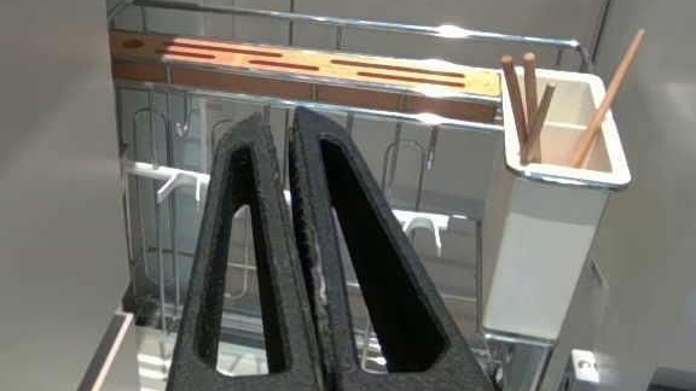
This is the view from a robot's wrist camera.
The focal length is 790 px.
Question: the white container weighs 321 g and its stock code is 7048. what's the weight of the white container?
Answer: the white container weighs 321 g.

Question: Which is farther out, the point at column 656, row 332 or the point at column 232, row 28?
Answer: The point at column 232, row 28

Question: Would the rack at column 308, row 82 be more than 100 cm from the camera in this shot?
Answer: No

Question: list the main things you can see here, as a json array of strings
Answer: ["wire rack", "slotted wooden strip", "white container", "wooden sticks", "white hooks", "black gripper fingers"]

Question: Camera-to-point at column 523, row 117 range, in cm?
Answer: 57.7 cm

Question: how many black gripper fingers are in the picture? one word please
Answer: two

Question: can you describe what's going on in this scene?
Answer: a black two-fingered gripper is pointing into a metal wire rack set between grey panels. a slotted wooden strip runs along the upper part of the rack, and a white container with wooden sticks in it hangs on the right. the gripper's fingers are close together and don't seem to be holding anything.

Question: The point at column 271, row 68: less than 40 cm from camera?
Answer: No

